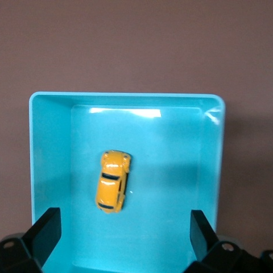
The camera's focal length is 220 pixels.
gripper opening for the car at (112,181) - 46 mm
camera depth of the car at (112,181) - 346 mm
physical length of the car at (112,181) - 103 mm
